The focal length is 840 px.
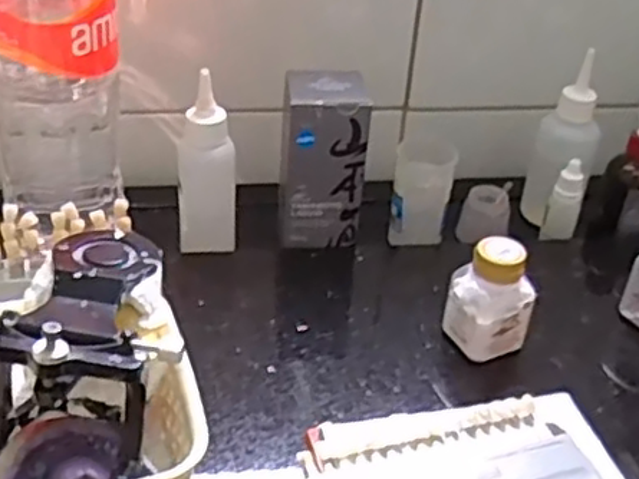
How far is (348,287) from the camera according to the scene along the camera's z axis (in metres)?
0.580

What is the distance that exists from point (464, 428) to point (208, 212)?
24.7 cm

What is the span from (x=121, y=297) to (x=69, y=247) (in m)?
0.046

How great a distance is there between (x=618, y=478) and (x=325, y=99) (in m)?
0.285

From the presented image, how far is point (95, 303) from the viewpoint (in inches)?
15.19

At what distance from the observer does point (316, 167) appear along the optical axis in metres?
0.576

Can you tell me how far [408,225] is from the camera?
2.086ft

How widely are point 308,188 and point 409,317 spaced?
114mm

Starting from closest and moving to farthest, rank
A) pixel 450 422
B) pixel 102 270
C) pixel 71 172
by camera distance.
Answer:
pixel 102 270 < pixel 450 422 < pixel 71 172

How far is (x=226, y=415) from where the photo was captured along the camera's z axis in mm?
477

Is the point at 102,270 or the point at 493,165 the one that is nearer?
the point at 102,270

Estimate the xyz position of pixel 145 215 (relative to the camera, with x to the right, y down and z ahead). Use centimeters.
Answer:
(-14.0, -1.9, 67.0)

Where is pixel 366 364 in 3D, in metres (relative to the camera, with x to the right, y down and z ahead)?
(0.029, 0.078, 0.519)

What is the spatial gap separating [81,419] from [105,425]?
1.2 cm

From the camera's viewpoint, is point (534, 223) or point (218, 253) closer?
point (218, 253)

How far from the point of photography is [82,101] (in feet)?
1.779

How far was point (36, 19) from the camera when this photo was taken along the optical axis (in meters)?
0.497

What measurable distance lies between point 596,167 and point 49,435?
0.450m

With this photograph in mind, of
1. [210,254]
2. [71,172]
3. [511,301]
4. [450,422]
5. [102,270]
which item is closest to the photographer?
[102,270]

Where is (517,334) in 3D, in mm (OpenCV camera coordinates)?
(123, 59, 522)

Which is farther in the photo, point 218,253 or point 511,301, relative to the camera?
point 218,253

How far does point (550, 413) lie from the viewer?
46.2cm

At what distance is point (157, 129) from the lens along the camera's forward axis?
69.4 centimetres
